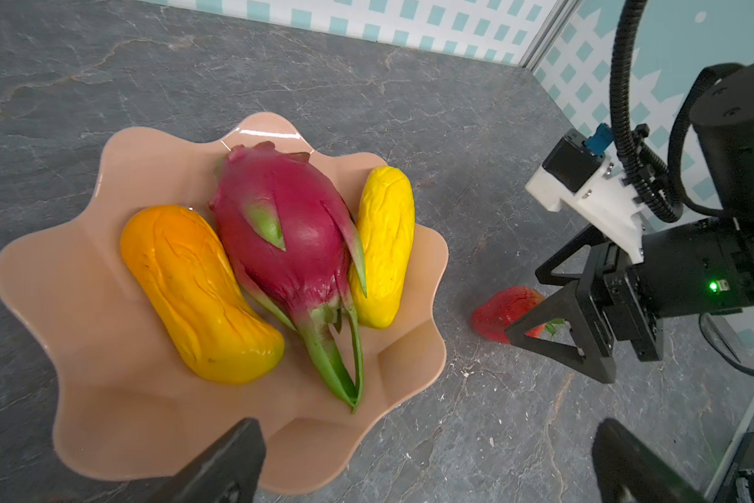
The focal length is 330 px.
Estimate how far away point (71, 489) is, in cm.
17.6
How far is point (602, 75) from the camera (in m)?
0.723
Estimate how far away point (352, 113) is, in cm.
43.2
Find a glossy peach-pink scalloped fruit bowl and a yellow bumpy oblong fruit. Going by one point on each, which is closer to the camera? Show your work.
Glossy peach-pink scalloped fruit bowl: pixel (141, 414), depth ~ 16.8 cm
Yellow bumpy oblong fruit: pixel (230, 345), depth ~ 19.4 cm
Comparison: 16.8 < 19.4
Closer to the camera: glossy peach-pink scalloped fruit bowl
